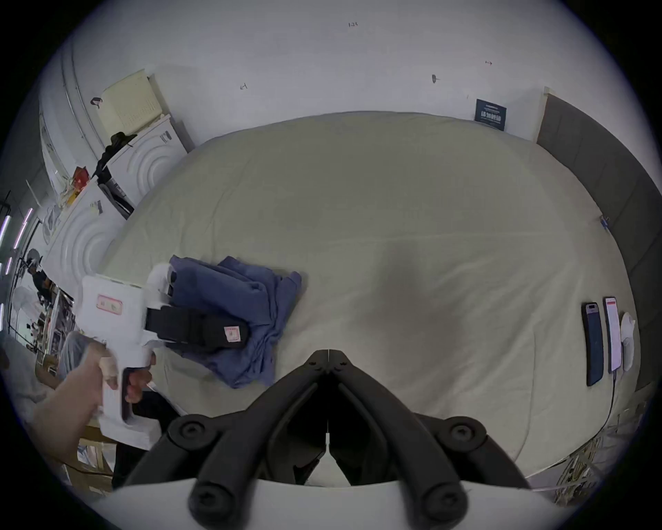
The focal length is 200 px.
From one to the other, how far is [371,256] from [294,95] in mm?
1021

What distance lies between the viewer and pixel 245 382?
194mm

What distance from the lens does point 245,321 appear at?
21.8 cm

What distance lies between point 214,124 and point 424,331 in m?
1.54

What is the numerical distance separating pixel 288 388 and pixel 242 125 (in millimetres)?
1371

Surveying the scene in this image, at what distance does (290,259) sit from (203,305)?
0.460 feet

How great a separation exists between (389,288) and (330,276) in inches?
3.07

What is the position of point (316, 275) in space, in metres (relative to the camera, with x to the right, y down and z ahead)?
(-0.020, 0.014, 0.262)

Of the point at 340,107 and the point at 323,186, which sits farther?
the point at 340,107

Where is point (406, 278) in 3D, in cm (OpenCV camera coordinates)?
(9.6, 1.6, 23.8)

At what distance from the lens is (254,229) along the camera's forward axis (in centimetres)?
33.5

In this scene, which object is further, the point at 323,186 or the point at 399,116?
the point at 399,116

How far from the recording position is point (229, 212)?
0.38 meters

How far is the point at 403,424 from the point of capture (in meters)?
0.04

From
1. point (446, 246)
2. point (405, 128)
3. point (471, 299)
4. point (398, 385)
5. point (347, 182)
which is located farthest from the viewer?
point (405, 128)

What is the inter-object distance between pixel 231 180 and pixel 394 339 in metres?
0.55

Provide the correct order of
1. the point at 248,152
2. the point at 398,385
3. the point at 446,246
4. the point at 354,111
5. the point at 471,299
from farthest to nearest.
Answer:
the point at 354,111
the point at 248,152
the point at 446,246
the point at 471,299
the point at 398,385

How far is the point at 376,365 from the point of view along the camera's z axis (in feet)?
0.62

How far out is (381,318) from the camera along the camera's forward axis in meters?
0.22

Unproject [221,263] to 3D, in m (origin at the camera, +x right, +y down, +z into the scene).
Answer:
(-0.175, -0.003, 0.283)

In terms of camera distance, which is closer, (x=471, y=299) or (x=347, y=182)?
(x=471, y=299)

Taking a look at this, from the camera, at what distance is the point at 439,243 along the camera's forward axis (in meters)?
0.26

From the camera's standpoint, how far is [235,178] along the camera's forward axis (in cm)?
47.8
